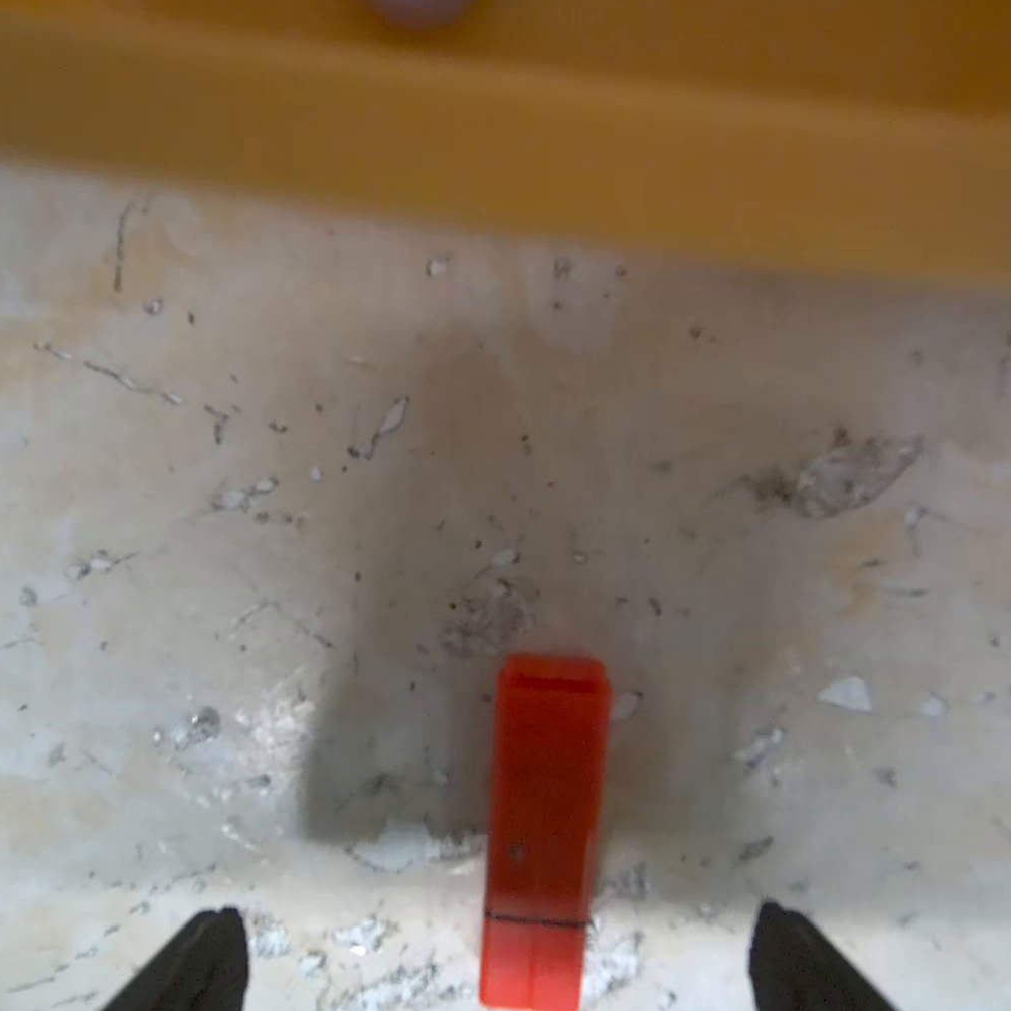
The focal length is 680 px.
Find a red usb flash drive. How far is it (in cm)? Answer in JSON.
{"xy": [550, 702], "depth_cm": 9.8}
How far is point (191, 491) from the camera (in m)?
0.101
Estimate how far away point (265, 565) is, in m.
0.103
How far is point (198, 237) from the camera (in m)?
0.094
